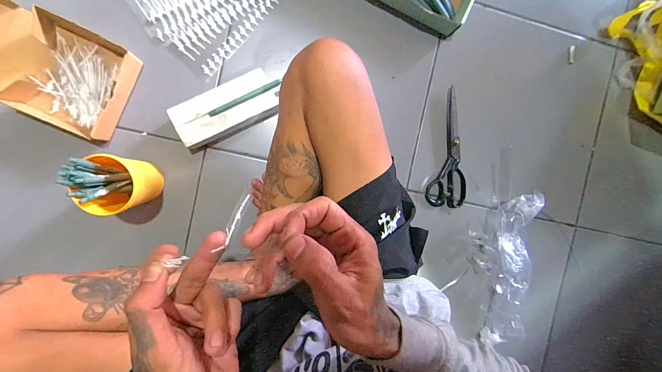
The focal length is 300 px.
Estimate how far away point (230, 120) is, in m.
0.528
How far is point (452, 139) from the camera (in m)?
0.610
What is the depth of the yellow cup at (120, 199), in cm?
49.2
